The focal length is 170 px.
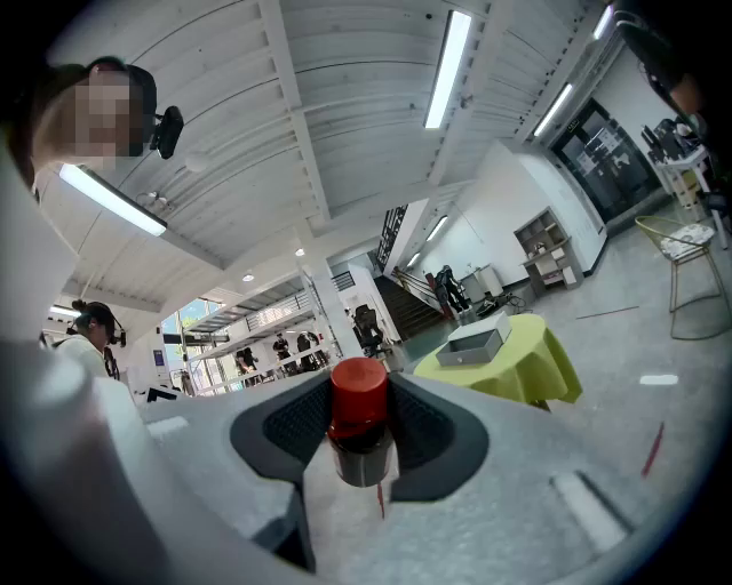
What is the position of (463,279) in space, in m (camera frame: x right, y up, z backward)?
(2.661, 0.249, -4.223)

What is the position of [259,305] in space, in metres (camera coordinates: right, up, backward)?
(-1.508, -0.245, -2.261)

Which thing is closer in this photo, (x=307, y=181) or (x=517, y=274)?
(x=307, y=181)

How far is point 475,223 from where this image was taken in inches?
141.05

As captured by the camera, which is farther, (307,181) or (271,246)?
(271,246)

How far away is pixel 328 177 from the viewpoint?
6.610ft

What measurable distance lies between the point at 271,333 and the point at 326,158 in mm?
2376

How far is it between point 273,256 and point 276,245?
7.37 inches

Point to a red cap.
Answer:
(358, 399)

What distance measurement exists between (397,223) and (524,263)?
3.69 m

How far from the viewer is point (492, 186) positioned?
2.71 metres

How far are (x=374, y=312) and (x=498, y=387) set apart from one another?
3.23 m

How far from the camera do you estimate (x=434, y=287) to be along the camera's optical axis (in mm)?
4215

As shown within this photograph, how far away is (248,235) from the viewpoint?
229.5cm

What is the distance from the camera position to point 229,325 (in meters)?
2.38

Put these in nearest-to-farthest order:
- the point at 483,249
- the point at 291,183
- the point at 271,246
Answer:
1. the point at 291,183
2. the point at 271,246
3. the point at 483,249

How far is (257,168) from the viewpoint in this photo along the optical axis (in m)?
1.45

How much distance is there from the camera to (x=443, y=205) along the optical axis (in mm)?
3983
